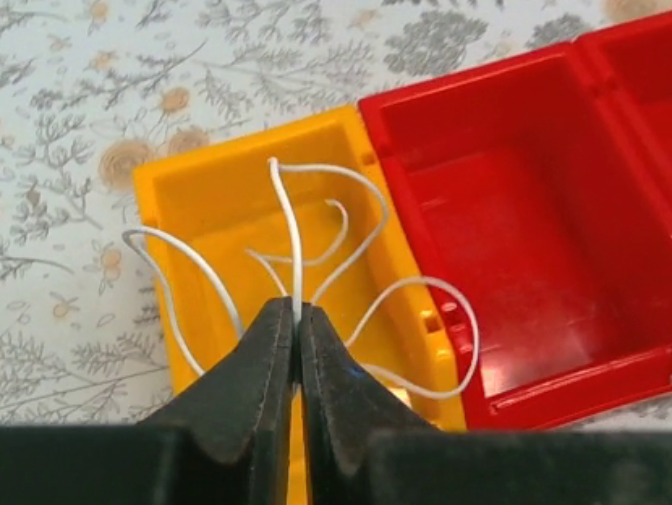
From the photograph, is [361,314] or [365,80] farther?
[365,80]

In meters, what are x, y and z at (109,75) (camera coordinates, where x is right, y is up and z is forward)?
(-0.159, 0.125, 0.436)

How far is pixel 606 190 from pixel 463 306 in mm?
119

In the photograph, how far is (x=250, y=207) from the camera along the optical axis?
367mm

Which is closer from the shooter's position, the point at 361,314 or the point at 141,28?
the point at 361,314

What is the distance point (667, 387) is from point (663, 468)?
0.319 m

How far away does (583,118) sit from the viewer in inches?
13.48

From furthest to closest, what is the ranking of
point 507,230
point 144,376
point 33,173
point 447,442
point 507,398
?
point 33,173 > point 507,230 > point 144,376 > point 507,398 > point 447,442

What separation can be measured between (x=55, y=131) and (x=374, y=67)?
0.221 metres

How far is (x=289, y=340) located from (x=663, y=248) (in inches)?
9.87

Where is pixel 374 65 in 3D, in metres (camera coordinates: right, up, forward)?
(0.026, 0.127, 0.430)

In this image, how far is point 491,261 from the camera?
372 mm

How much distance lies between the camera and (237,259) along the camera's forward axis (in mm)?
375

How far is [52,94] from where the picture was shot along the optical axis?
0.432m

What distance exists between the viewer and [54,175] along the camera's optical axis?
0.407 m

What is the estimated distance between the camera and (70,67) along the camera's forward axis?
44.0 centimetres

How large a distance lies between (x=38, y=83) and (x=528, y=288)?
356 millimetres

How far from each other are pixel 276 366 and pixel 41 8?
1.523ft

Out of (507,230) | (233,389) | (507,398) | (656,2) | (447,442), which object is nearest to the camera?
(447,442)

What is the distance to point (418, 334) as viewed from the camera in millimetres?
287

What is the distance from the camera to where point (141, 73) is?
1.428ft

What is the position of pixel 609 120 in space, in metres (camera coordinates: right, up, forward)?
(0.138, 0.066, 0.324)

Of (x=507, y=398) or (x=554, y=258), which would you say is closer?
(x=507, y=398)
